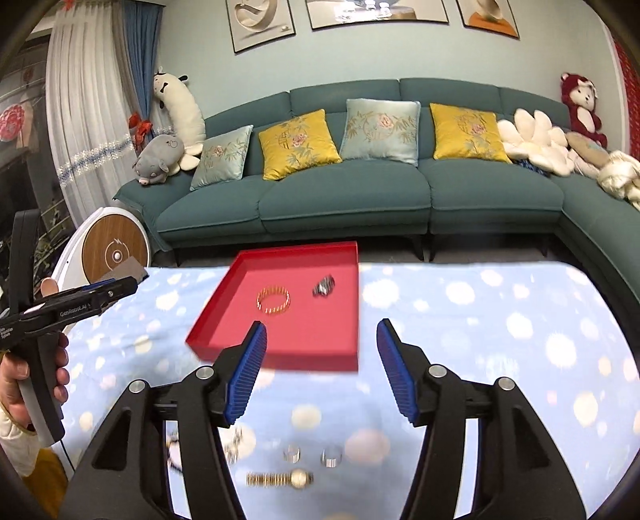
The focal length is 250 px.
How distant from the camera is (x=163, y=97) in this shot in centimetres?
138.1

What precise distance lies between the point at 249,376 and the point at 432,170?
3.582 ft

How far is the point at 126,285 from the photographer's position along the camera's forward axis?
0.622ft

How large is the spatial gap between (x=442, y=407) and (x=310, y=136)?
1.37 m

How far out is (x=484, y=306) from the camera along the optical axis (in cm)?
32.0

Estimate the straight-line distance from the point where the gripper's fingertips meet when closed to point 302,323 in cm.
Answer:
25.0

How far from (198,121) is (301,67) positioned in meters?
0.89

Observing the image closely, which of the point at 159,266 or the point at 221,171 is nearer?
the point at 221,171

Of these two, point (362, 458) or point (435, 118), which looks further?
point (435, 118)

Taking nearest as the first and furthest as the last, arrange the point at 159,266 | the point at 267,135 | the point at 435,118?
1. the point at 435,118
2. the point at 267,135
3. the point at 159,266

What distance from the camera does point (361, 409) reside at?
0.782 feet

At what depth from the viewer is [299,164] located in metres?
1.21

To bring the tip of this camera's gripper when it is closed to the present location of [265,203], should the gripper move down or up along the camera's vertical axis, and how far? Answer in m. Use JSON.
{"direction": "up", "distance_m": 0.278}

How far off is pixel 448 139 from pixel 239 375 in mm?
1339

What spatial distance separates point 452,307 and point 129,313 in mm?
673

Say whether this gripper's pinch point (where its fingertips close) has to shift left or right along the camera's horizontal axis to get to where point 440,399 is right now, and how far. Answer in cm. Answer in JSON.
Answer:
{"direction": "right", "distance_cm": 3.5}

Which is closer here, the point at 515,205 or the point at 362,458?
the point at 362,458

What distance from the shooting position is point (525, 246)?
0.97m

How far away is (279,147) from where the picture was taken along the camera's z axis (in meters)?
1.24

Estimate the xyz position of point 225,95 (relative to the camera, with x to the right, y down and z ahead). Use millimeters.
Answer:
(-717, -1244, 1468)

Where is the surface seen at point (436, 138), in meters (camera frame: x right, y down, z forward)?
(0.618, -0.646, 1.096)

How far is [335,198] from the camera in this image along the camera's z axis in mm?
928

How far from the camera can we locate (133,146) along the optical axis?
1275mm

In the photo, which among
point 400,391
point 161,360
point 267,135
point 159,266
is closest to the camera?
point 400,391

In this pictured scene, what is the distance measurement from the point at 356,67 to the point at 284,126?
64.2 cm

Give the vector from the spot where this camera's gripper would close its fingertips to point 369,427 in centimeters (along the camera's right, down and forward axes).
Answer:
(5.2, 14.5, 8.9)

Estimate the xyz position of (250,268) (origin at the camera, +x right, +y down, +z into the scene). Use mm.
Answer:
(-147, 18, 507)
